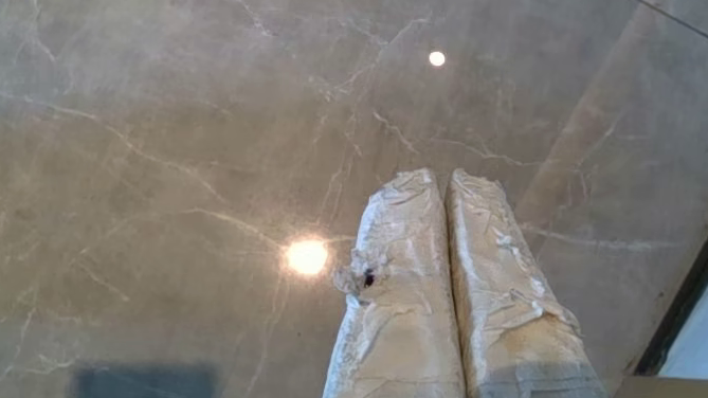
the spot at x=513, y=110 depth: 714 mm
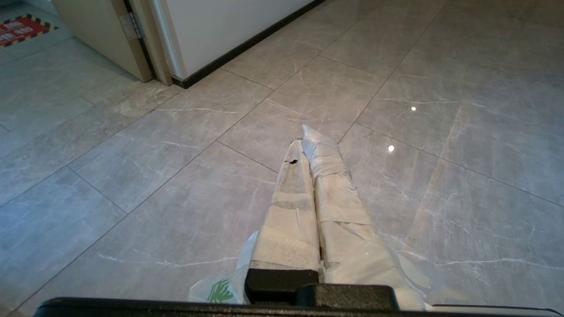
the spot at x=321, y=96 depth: 1323 mm
